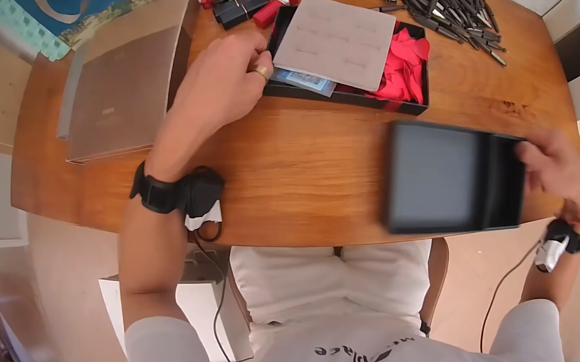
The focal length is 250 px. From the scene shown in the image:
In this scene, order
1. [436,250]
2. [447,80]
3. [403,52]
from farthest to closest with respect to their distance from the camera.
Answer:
[436,250] → [447,80] → [403,52]

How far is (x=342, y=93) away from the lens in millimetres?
266

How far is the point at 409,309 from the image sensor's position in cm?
41.4

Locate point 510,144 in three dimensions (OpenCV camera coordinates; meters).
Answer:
(0.278, -0.045, 0.227)

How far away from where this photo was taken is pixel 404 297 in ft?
1.367

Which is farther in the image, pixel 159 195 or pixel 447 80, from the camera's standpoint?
pixel 447 80

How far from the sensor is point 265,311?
0.460 m

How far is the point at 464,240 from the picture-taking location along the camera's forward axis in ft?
2.968

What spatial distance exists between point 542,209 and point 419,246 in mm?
275

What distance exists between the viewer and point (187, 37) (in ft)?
1.010

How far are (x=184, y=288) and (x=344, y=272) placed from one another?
1.130 feet

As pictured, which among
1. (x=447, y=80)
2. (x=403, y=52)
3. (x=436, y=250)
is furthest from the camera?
(x=436, y=250)

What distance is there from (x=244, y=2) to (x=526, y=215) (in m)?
0.508

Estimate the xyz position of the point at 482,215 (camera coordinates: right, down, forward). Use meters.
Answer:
(0.227, 0.045, 0.236)

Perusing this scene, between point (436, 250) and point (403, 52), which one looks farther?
point (436, 250)

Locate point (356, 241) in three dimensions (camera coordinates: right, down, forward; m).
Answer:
(0.075, 0.071, 0.278)

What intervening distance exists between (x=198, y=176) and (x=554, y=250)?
1.449ft

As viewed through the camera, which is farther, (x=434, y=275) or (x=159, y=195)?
(x=434, y=275)

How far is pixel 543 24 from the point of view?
0.278m

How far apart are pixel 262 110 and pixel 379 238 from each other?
0.707 ft

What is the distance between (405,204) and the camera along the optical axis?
0.265 meters

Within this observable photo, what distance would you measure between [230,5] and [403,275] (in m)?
0.560

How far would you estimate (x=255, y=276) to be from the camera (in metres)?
0.472
